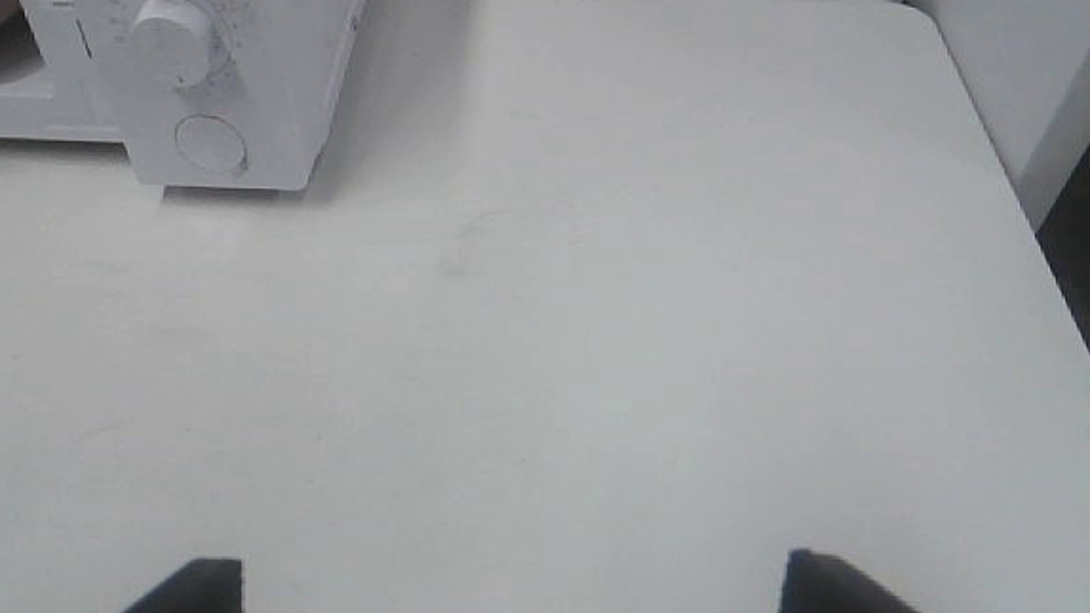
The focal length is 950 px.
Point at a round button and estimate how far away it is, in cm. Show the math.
Pixel: (177, 46)
Edge pixels: (141, 68), (206, 15)
Span in the image = sqrt((206 - 141)^2 + (68 - 15)^2) = 84 px
True span: about 4.0 cm
Distance = focal length * true span / span in the image = 950 * 4.0 / 84 = 45.2 cm
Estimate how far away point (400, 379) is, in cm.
45.3
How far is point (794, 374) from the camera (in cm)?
45.8
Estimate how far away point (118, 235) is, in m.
0.52
